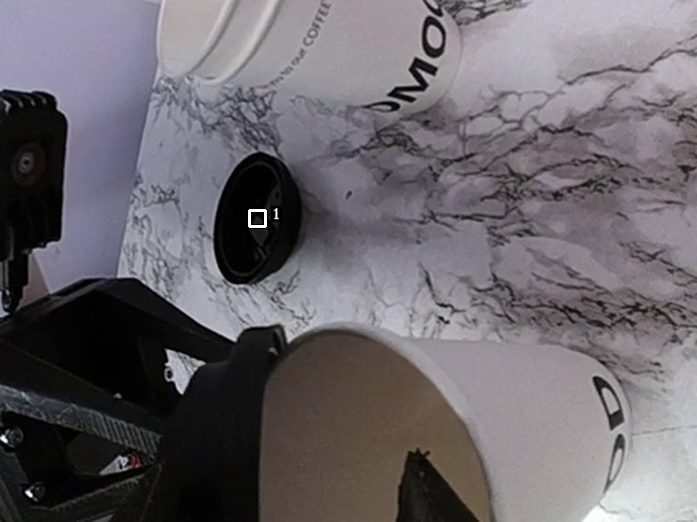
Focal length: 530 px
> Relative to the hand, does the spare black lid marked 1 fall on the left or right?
Left
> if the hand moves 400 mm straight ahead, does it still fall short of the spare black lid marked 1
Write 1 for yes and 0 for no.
0
